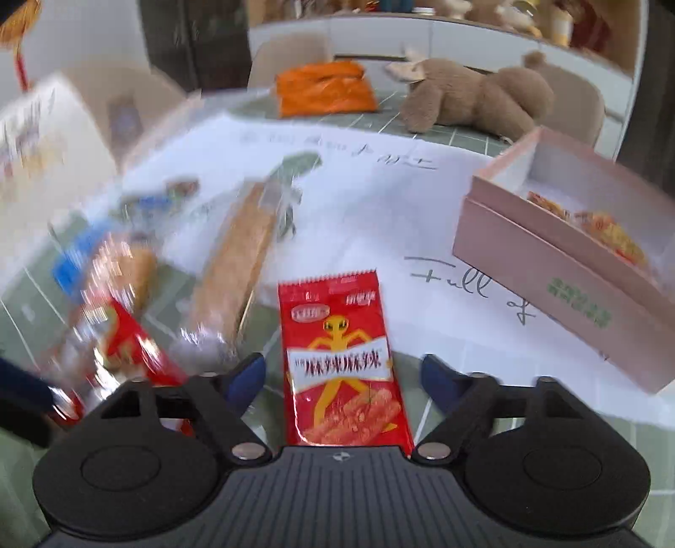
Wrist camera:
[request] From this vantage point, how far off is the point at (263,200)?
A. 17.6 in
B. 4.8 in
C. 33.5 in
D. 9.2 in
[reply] D. 9.2 in
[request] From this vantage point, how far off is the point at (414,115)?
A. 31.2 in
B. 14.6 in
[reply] B. 14.6 in
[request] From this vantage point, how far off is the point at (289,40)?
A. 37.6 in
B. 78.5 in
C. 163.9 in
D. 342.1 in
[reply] A. 37.6 in
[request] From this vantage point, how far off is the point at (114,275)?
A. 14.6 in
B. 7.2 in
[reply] B. 7.2 in
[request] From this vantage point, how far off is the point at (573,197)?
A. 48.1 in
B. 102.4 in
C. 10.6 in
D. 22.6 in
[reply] C. 10.6 in
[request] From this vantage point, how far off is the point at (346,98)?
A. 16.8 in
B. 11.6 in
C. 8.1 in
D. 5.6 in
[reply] A. 16.8 in
